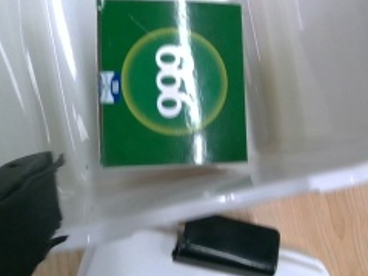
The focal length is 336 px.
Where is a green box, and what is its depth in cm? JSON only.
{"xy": [171, 82], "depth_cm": 17.1}
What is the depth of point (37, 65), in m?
0.238
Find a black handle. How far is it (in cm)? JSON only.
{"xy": [225, 246], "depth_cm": 21.6}
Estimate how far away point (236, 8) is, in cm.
17.9
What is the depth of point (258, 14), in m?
0.262
